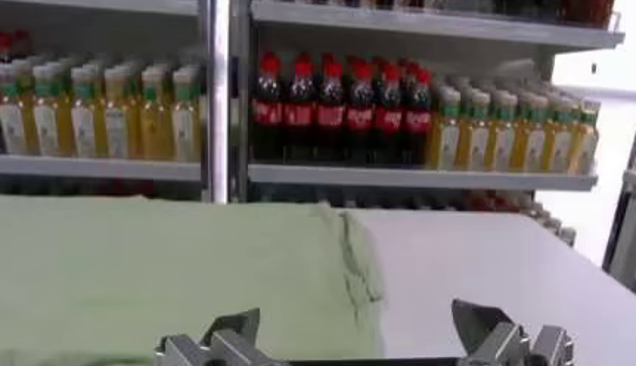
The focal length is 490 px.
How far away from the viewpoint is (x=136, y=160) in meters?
0.80

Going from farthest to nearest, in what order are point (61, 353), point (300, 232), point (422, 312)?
point (300, 232) → point (422, 312) → point (61, 353)

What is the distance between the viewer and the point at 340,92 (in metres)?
0.84

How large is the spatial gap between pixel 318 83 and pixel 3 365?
65.1 centimetres

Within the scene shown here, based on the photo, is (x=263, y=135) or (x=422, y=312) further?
(x=263, y=135)

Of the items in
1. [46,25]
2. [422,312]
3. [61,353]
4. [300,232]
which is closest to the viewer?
[61,353]

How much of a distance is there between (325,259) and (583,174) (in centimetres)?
69.8

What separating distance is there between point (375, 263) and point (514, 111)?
22.22 inches

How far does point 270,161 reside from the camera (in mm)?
841

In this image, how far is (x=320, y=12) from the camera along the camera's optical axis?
0.78 m

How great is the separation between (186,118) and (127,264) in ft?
1.40

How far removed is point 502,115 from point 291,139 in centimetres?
38.2

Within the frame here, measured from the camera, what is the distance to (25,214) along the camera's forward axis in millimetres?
485

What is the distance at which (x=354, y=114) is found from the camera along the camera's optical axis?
0.84 meters

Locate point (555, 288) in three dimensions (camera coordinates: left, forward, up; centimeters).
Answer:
(-21.5, 42.3, -9.5)

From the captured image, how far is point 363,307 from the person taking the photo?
37.9 centimetres

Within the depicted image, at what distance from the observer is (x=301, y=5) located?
2.549 ft

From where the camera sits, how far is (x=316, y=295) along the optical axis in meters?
0.39

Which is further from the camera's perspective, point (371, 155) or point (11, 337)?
point (371, 155)

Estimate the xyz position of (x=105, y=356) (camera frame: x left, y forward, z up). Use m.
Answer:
(0.133, 0.309, -0.109)

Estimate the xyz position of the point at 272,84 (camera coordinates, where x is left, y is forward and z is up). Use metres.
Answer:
(0.074, 0.822, 0.161)

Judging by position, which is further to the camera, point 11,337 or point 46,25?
point 46,25

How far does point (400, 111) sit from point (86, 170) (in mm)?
524
